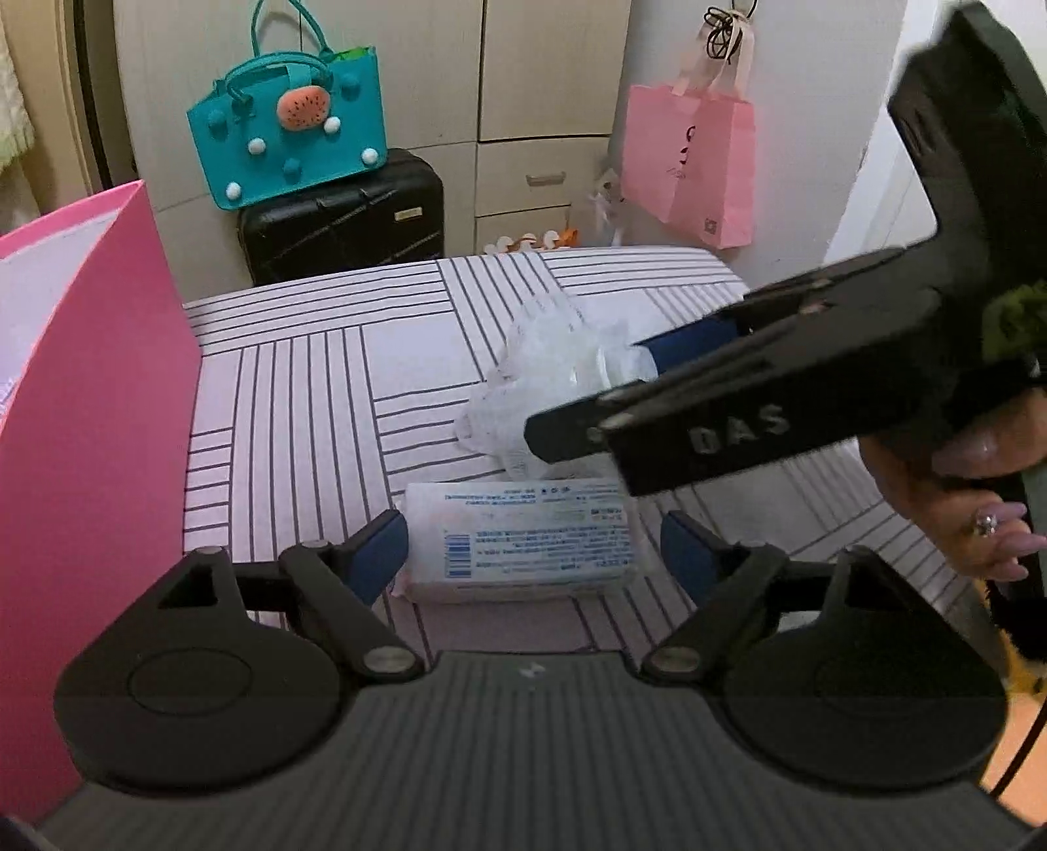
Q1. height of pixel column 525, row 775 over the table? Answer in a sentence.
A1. Its height is 0.114 m.

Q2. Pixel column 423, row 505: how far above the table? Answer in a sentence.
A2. It's 0.022 m up.

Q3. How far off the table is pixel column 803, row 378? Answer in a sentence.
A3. Its height is 0.117 m.

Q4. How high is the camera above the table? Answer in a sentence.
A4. The camera is at 0.171 m.

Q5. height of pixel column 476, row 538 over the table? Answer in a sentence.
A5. Its height is 0.023 m.

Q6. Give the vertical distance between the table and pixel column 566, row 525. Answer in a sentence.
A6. It's 0.024 m up.

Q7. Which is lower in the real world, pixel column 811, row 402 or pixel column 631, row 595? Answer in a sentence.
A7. Pixel column 631, row 595 is lower.

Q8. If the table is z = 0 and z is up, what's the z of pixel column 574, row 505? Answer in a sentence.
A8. It's 0.025 m up.

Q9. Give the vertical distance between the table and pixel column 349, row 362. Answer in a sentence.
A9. Its height is 0.000 m.

